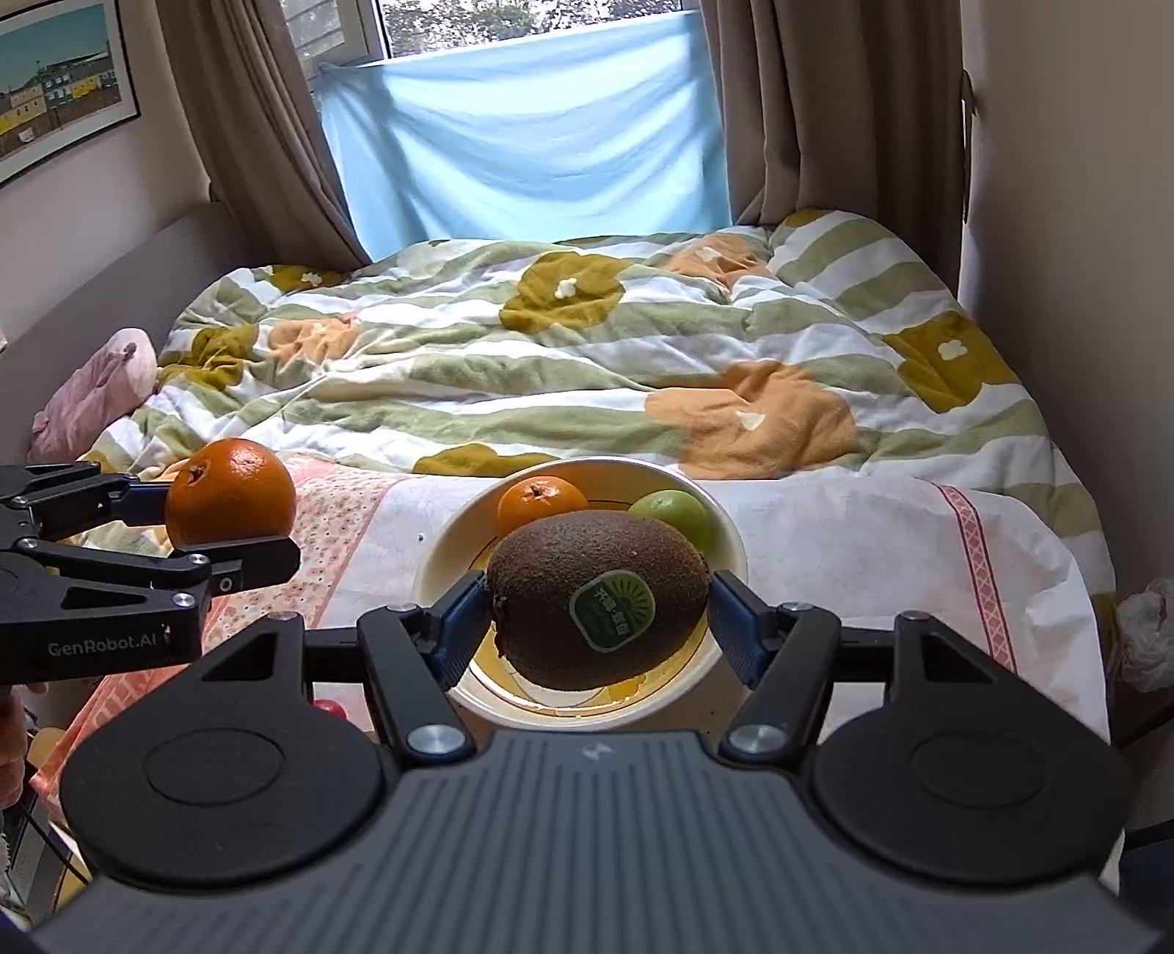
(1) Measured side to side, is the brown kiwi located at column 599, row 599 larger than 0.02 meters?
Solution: Yes
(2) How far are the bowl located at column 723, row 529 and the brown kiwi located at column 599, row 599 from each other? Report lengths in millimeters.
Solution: About 214 millimeters, straight-line.
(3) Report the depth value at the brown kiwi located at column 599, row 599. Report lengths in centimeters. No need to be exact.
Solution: The brown kiwi located at column 599, row 599 sits about 12 centimeters away.
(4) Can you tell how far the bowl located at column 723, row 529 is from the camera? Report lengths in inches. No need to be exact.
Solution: It's roughly 13 inches from the lens.
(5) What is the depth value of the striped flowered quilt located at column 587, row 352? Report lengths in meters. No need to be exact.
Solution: That's 0.88 meters.
